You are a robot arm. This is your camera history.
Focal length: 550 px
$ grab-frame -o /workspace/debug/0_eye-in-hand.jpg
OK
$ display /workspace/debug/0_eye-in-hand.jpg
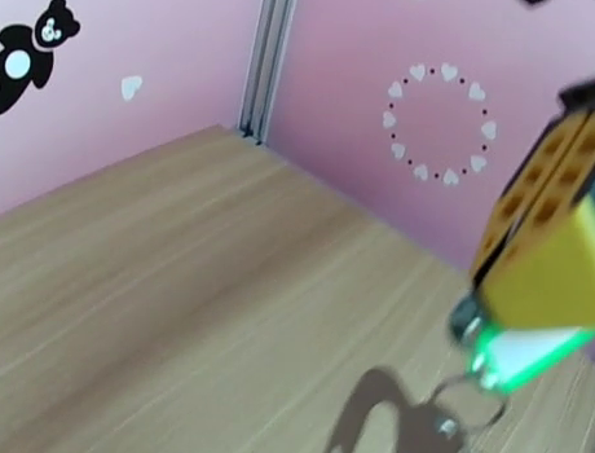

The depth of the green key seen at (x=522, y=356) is 13.9 cm.
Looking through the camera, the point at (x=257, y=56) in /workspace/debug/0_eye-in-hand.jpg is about 84.0 cm away.
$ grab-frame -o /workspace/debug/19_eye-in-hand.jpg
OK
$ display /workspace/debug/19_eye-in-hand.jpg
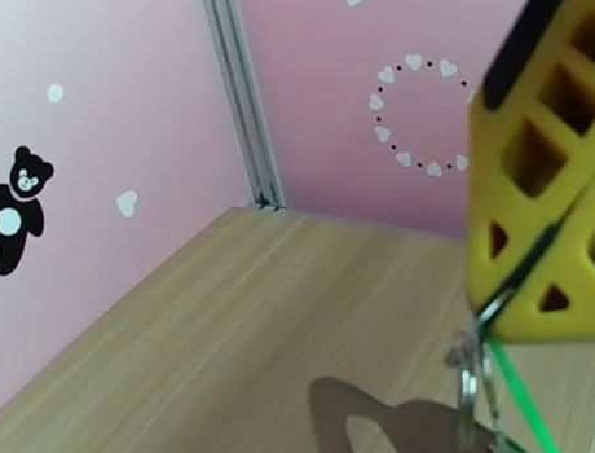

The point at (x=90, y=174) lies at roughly 66.0 cm from the camera.
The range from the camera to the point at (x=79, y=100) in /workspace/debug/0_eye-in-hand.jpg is 62.1 cm.
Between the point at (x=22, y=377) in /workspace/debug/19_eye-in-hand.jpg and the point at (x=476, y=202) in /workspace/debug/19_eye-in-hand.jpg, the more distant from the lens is the point at (x=22, y=377) in /workspace/debug/19_eye-in-hand.jpg.
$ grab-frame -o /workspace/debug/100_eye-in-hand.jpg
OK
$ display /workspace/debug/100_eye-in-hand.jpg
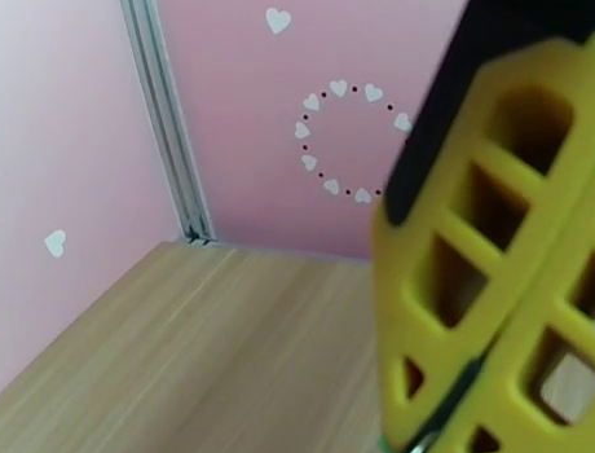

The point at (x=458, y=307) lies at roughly 7.8 cm from the camera.
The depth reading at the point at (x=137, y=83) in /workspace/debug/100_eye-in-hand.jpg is 78.4 cm.
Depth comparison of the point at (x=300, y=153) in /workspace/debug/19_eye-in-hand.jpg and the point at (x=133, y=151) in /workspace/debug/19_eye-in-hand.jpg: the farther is the point at (x=300, y=153) in /workspace/debug/19_eye-in-hand.jpg.
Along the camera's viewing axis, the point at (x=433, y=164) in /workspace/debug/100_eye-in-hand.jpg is 7.2 cm out.
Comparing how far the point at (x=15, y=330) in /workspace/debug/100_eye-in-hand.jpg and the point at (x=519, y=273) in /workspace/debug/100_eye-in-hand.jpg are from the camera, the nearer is the point at (x=519, y=273) in /workspace/debug/100_eye-in-hand.jpg.
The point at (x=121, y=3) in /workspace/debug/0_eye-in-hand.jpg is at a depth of 59.8 cm.
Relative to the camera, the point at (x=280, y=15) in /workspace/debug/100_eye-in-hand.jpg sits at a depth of 66.9 cm.
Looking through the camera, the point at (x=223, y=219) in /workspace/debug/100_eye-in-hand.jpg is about 88.2 cm away.
